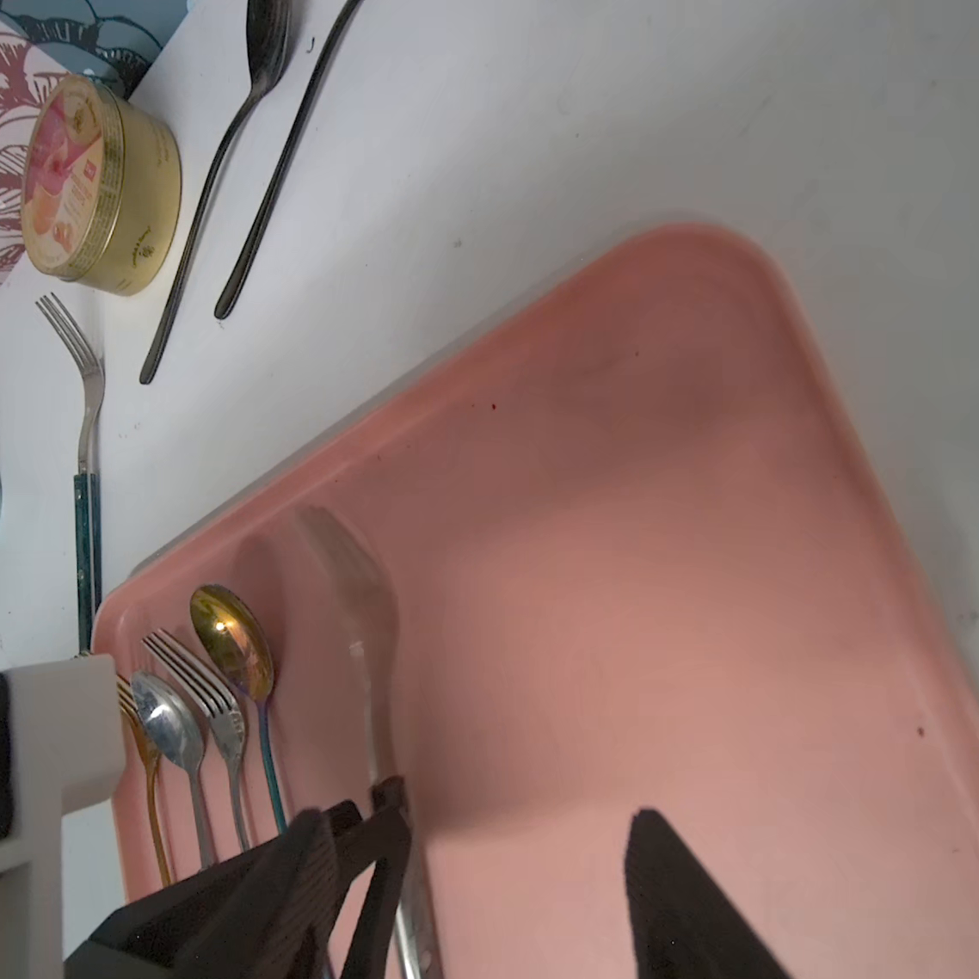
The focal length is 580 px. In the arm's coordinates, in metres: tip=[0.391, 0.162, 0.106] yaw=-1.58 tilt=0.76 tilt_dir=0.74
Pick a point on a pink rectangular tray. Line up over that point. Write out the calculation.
Pink rectangular tray: pixel (672, 629)
Going straight down, the gripper lands at: (649, 712)
Error right in the picture ≈ 0.008 m
Error up in the picture ≈ 0.024 m
Picture right, in the arm's axes = (cos(yaw), sin(yaw)) = (cos(-1.58), sin(-1.58)) = (-0.009, -1.000)
Picture up, in the arm's axes = (-sin(yaw), cos(yaw)) = (1.000, -0.009)
Move = error right · picture right + error up · picture up = 0.008 · (-0.009, -1.000) + 0.024 · (1.000, -0.009) = (0.024, -0.008) m
Goal = tip + move = (0.391, 0.162) + (0.024, -0.008) = (0.415, 0.154) m
Distance to move = √(0.024² + (-0.008)²) = 0.025 m
Lined up to begin with (within 0.02 m)? 0.025 ≥ 0.02, so no
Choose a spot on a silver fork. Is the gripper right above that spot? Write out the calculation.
Silver fork: pixel (87, 485)
Going straight down, the gripper lands at: (649, 712)
Error right in the picture ≈ -0.343 m
Error up in the picture ≈ 0.082 m
Picture right, in the arm's axes = (cos(yaw), sin(yaw)) = (cos(-1.58), sin(-1.58)) = (-0.009, -1.000)
Picture up, in the arm's axes = (-sin(yaw), cos(yaw)) = (1.000, -0.009)
Move = error right · picture right + error up · picture up = -0.343 · (-0.009, -1.000) + 0.082 · (1.000, -0.009) = (0.085, 0.342) m
Goal = tip + move = (0.391, 0.162) + (0.085, 0.342) = (0.476, 0.504) m
Distance to move = √(0.085² + 0.342²) = 0.352 m
Lined up (within 0.02 m)? 0.352 ≥ 0.02, so no
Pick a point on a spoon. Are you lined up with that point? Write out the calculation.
Spoon: pixel (270, 37)
Going straight down, the gripper lands at: (649, 712)
Error right in the picture ≈ -0.164 m
Error up in the picture ≈ 0.265 m
Picture right, in the arm's axes = (cos(yaw), sin(yaw)) = (cos(-1.58), sin(-1.58)) = (-0.009, -1.000)
Picture up, in the arm's axes = (-sin(yaw), cos(yaw)) = (1.000, -0.009)
Move = error right · picture right + error up · picture up = -0.164 · (-0.009, -1.000) + 0.265 · (1.000, -0.009) = (0.266, 0.162) m
Goal = tip + move = (0.391, 0.162) + (0.266, 0.162) = (0.657, 0.324) m
Distance to move = √(0.266² + 0.162²) = 0.311 m
Lined up (within 0.02 m)? 0.311 ≥ 0.02, so no
